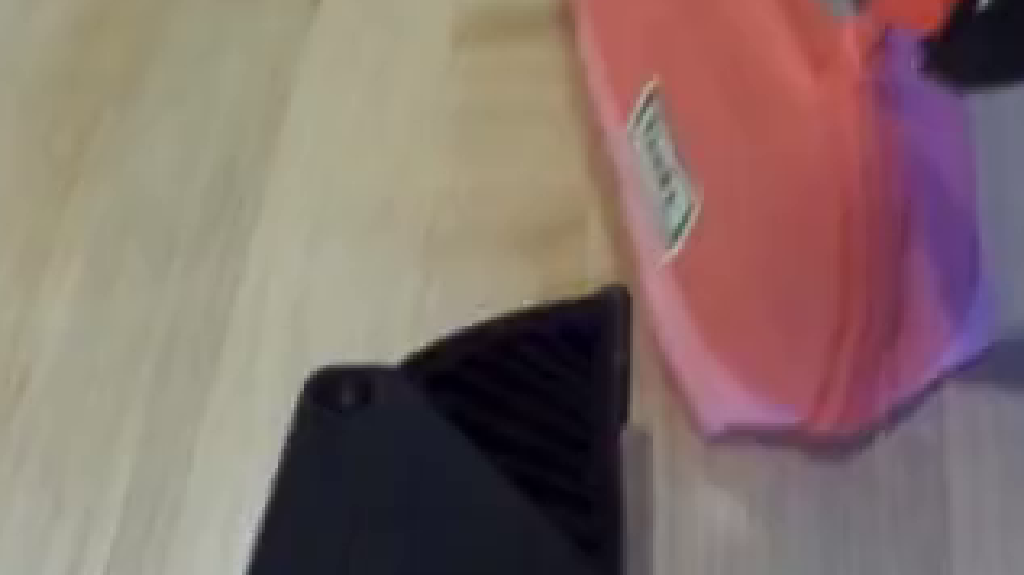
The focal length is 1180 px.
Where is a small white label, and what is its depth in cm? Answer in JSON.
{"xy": [670, 188], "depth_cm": 26.7}
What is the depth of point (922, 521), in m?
0.270
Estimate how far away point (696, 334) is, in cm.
27.7
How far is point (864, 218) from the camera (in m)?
0.224
